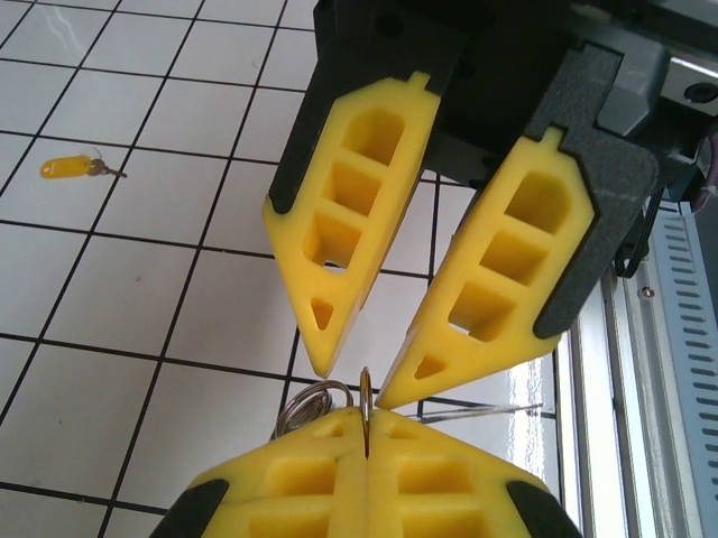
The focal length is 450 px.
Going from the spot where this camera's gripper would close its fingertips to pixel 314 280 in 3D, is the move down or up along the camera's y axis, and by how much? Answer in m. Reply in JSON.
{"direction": "up", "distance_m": 0.032}

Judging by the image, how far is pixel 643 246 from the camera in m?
0.37

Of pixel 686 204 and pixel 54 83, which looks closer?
pixel 686 204

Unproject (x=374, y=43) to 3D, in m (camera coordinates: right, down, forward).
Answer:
(0.004, -0.047, 0.091)

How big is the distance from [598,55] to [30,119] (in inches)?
21.19

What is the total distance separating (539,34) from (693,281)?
37.9cm

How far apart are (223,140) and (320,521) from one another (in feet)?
1.41

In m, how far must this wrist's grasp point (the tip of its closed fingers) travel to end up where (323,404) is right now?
0.24

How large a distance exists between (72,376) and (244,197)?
0.652 feet

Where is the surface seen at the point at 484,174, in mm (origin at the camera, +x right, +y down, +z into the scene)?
(39, -30, 136)

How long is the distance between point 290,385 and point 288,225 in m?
0.26

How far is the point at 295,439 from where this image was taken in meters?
0.08

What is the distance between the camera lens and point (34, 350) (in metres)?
0.34

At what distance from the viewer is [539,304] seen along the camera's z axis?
0.09 m

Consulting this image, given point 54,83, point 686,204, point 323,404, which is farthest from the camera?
point 54,83

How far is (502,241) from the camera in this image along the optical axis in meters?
0.09

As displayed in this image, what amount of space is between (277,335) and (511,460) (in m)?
0.19

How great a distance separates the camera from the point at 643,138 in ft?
0.35

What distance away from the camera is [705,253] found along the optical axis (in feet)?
1.26

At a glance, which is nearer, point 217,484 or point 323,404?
point 217,484

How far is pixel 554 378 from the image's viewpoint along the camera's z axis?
13.22 inches

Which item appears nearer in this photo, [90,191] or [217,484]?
[217,484]

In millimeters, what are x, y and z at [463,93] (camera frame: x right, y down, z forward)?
(27, -46, 113)

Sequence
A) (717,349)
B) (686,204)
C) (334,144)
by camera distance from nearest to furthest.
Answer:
(334,144), (717,349), (686,204)

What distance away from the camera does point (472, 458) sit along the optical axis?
0.07 m

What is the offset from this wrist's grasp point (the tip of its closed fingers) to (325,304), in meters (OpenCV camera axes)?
(-0.008, -0.027, 0.000)

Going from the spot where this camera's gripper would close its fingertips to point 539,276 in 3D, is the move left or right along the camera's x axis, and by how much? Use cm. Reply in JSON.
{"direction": "right", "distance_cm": 3.5}
